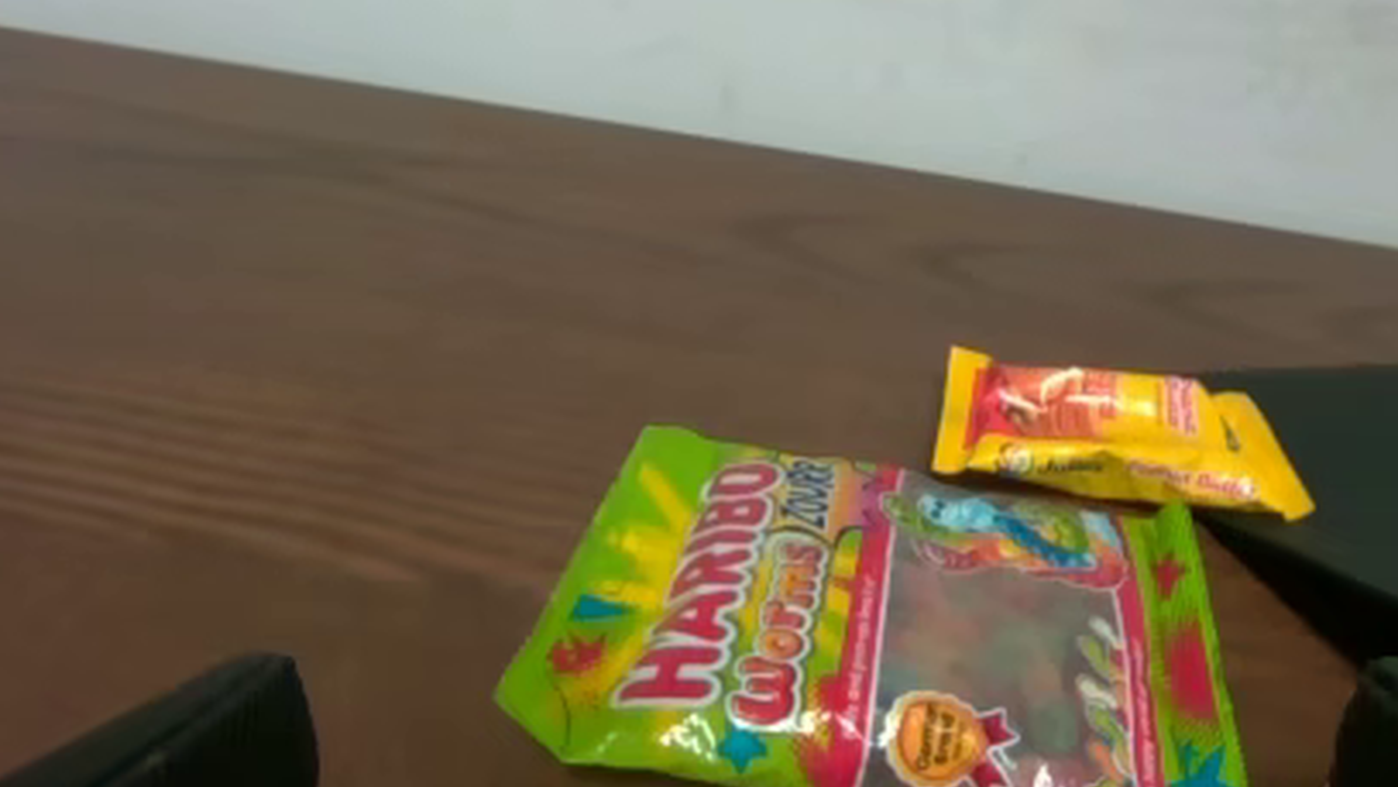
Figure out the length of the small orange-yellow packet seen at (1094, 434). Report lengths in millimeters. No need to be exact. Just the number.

120

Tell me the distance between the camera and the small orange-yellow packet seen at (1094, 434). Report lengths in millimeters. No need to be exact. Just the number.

376

